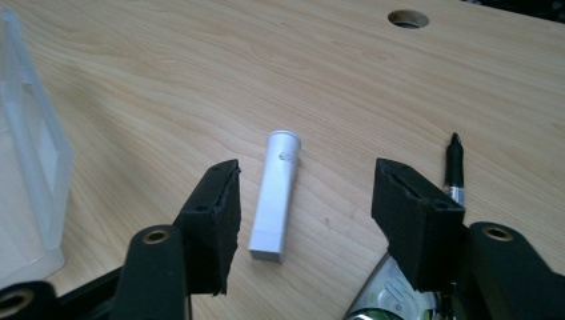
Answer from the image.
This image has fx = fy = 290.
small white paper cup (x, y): no small white paper cup in view
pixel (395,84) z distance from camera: 281 millimetres
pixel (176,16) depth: 385 millimetres
